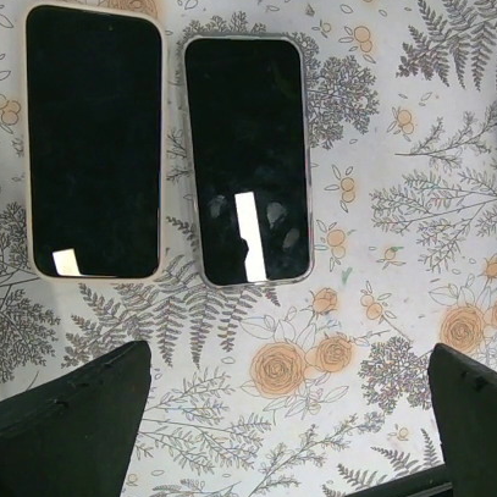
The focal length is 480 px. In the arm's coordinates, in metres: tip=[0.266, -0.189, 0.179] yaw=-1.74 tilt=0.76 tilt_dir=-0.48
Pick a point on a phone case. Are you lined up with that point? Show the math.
Phone case: pixel (164, 66)
Spot straight below the gripper: (217, 284)
Offset right in the picture ≈ -0.030 m
Offset up in the picture ≈ 0.126 m
Picture right, in the arm's axes = (cos(yaw), sin(yaw)) = (cos(-1.74), sin(-1.74)) = (-0.168, -0.986)
Picture up, in the arm's axes = (-sin(yaw), cos(yaw)) = (0.986, -0.168)
Move = offset right · picture right + offset up · picture up = -0.030 · (-0.168, -0.986) + 0.126 · (0.986, -0.168) = (0.129, 0.008) m
New position = tip + move = (0.266, -0.189) + (0.129, 0.008) = (0.395, -0.181) m
Length of the move = √(0.129² + 0.008²) = 0.129 m
Lined up (within 0.02 m)? 0.129 ≥ 0.02, so no
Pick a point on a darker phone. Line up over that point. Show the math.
Darker phone: pixel (97, 97)
Spot straight below the gripper: (217, 284)
Offset right in the picture ≈ -0.066 m
Offset up in the picture ≈ 0.106 m
Picture right, in the arm's axes = (cos(yaw), sin(yaw)) = (cos(-1.74), sin(-1.74)) = (-0.168, -0.986)
Picture up, in the arm's axes = (-sin(yaw), cos(yaw)) = (0.986, -0.168)
Move = offset right · picture right + offset up · picture up = -0.066 · (-0.168, -0.986) + 0.106 · (0.986, -0.168) = (0.116, 0.047) m
New position = tip + move = (0.266, -0.189) + (0.116, 0.047) = (0.382, -0.142) m
Length of the move = √(0.116² + 0.047²) = 0.125 m
Lined up before moving (within 0.02 m)? 0.125 ≥ 0.02, so no
